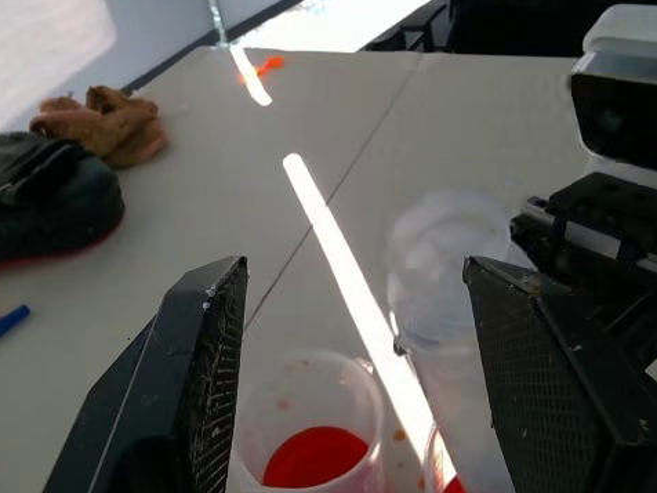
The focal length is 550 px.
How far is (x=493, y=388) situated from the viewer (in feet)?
0.314

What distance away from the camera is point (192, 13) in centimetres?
111.1

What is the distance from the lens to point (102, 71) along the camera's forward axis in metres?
0.939

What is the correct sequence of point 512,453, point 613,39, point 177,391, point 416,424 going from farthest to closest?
point 416,424 → point 613,39 → point 512,453 → point 177,391

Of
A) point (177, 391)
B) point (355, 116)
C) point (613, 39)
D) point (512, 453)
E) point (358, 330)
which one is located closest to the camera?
point (177, 391)

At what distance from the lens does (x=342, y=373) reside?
11.22 inches

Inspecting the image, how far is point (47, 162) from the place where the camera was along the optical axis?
1.646 ft

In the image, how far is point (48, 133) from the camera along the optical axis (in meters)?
0.602

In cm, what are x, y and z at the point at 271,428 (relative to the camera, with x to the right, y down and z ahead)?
(-3.2, 10.1, 30.4)

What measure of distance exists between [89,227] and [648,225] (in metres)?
0.472

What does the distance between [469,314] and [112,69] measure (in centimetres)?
97.1

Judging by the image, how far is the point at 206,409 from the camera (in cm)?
6.9

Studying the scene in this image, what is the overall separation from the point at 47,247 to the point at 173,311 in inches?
19.42

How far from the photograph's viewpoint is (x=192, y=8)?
1109 mm

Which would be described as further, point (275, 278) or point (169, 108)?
point (169, 108)

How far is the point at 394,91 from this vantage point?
699mm

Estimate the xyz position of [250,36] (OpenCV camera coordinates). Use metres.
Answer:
(-0.185, -0.497, 1.272)

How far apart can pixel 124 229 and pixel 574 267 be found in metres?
0.454

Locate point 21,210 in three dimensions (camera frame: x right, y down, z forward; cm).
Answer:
(-27.8, -3.3, 48.1)

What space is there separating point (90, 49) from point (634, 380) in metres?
1.016

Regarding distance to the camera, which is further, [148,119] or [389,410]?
[148,119]

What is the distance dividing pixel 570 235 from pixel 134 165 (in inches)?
21.55

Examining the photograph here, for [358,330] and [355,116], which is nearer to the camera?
[358,330]
